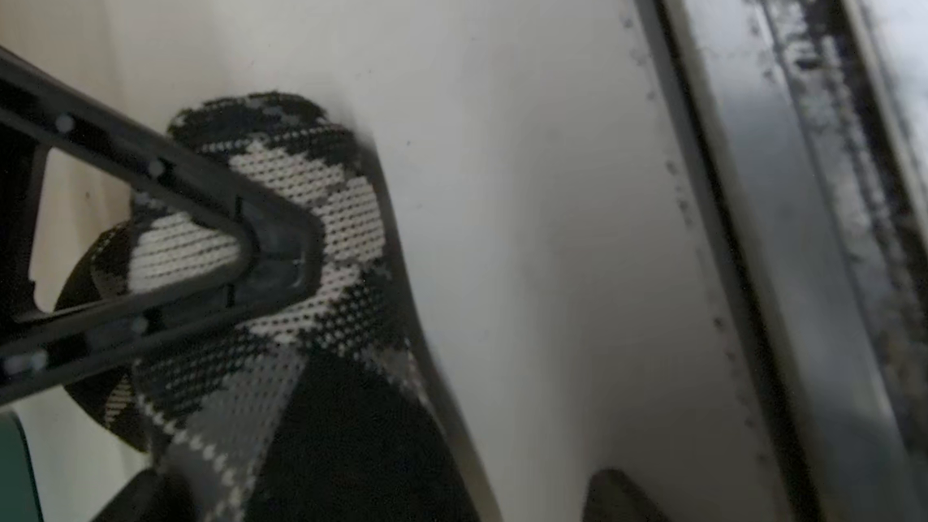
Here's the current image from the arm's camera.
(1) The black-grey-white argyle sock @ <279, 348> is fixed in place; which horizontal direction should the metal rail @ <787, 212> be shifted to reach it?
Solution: left
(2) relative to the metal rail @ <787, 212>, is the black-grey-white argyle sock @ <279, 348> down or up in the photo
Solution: down
